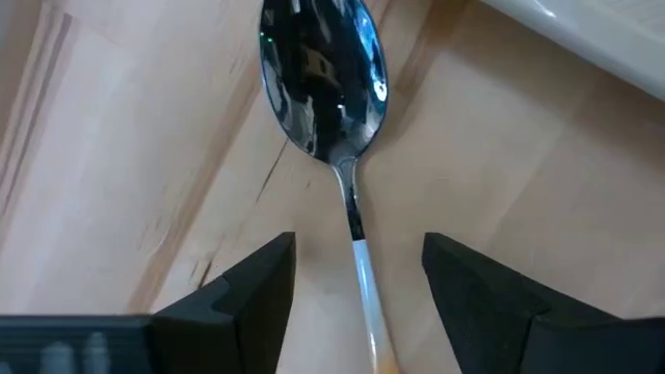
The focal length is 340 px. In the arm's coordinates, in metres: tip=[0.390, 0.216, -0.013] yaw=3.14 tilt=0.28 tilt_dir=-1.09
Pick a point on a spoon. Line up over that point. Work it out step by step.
Spoon: pixel (316, 72)
Spot straight below the gripper: (365, 247)
Error right in the picture: about -0.011 m
Error up in the picture: about 0.052 m
Picture right, in the arm's axes = (cos(yaw), sin(yaw)) = (cos(3.14), sin(3.14)) = (-1.000, 0.002)
Picture up, in the arm's axes = (-sin(yaw), cos(yaw)) = (-0.002, -1.000)
Move = error right * picture right + error up * picture up = -0.011 * (-1.000, 0.002) + 0.052 * (-0.002, -1.000) = (0.011, -0.052) m
Goal = tip + move = (0.390, 0.216) + (0.011, -0.052) = (0.401, 0.164) m
Length of the move = sqrt(0.011^2 + (-0.052)^2) = 0.053 m
Lined up before moving (within 0.02 m)? 0.053 >= 0.02, so no
